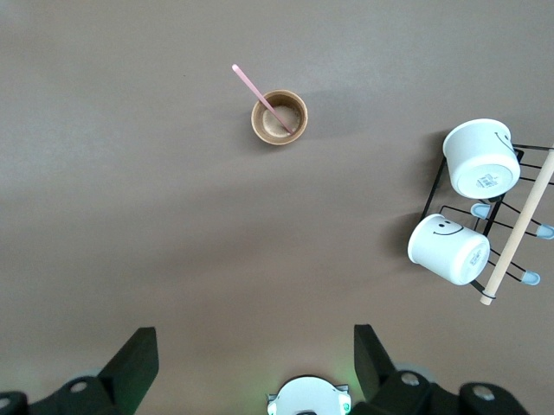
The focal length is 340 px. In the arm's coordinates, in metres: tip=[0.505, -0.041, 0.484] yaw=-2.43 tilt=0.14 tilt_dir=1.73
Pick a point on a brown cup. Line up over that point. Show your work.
Brown cup: at (281, 97)
Going straight down, the gripper lands at: (289, 181)
Offset right in the picture ≈ -0.008 m
Offset up in the picture ≈ 0.143 m
Picture right, in the arm's axes = (cos(yaw), sin(yaw)) = (cos(-2.43), sin(-2.43)) = (-0.757, -0.653)
Picture up, in the arm's axes = (-sin(yaw), cos(yaw)) = (0.653, -0.757)
Move = offset right · picture right + offset up · picture up = -0.008 · (-0.757, -0.653) + 0.143 · (0.653, -0.757) = (0.099, -0.103) m
Goal = tip + move = (0.505, -0.041) + (0.099, -0.103) = (0.604, -0.144) m
Length of the move = √(0.099² + (-0.103)²) = 0.143 m
Already lined up (within 0.02 m)? 0.143 ≥ 0.02, so no
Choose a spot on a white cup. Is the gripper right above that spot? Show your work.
White cup: at (483, 166)
Going straight down, the gripper lands at: (289, 181)
Offset right in the picture ≈ 0.272 m
Offset up in the picture ≈ 0.044 m
Picture right, in the arm's axes = (cos(yaw), sin(yaw)) = (cos(-2.43), sin(-2.43)) = (-0.757, -0.653)
Picture up, in the arm's axes = (-sin(yaw), cos(yaw)) = (0.653, -0.757)
Move = offset right · picture right + offset up · picture up = 0.272 · (-0.757, -0.653) + 0.044 · (0.653, -0.757) = (-0.177, -0.211) m
Goal = tip + move = (0.505, -0.041) + (-0.177, -0.211) = (0.328, -0.252) m
Length of the move = √((-0.177)² + (-0.211)²) = 0.275 m
Lined up (within 0.02 m)? 0.275 ≥ 0.02, so no
